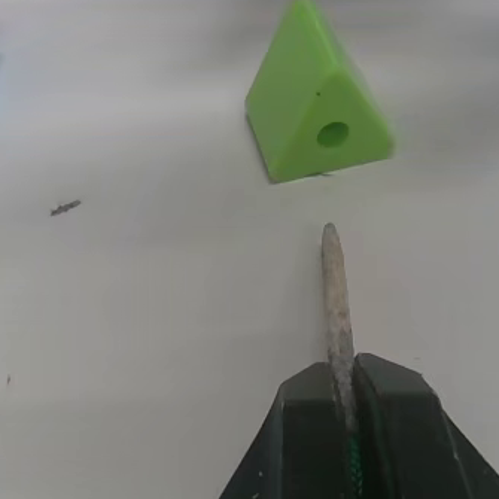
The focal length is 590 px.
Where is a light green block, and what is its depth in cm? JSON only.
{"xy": [313, 100], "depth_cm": 12.5}
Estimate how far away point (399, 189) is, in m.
0.137
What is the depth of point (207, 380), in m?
0.112
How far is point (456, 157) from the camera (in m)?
0.142
